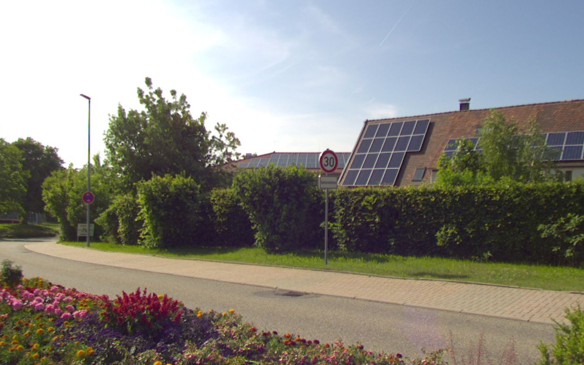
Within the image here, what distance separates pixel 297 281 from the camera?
11.5 m

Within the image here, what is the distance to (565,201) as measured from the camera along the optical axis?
12898 millimetres

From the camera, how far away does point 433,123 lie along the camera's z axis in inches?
1466

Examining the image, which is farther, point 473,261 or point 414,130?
point 414,130

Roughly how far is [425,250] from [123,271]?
9294 millimetres

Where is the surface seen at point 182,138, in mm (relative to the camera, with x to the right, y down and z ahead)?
(-6098, -2393, 27588)

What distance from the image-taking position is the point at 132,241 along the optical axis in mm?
24019

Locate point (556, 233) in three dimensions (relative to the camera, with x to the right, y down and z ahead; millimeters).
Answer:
(6694, 1272, 12791)

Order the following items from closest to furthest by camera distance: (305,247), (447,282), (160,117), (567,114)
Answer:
1. (447,282)
2. (305,247)
3. (160,117)
4. (567,114)

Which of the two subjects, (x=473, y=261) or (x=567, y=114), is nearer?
(x=473, y=261)

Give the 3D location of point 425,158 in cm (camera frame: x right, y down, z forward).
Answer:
(929, -158, 3504)

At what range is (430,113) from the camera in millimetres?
37734

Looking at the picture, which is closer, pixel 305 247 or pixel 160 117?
pixel 305 247

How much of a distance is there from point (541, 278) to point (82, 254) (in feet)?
60.2

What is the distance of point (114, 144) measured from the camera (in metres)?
25.8

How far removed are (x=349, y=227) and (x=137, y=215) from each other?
1141 centimetres

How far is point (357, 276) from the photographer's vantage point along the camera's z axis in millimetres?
11573

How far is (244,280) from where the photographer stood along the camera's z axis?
11.7m

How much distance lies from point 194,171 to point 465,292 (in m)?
20.3

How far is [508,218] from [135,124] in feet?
61.8

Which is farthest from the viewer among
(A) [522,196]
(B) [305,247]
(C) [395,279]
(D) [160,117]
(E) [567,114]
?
(E) [567,114]

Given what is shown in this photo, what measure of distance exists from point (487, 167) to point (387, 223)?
467cm

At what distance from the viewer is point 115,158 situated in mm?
24627
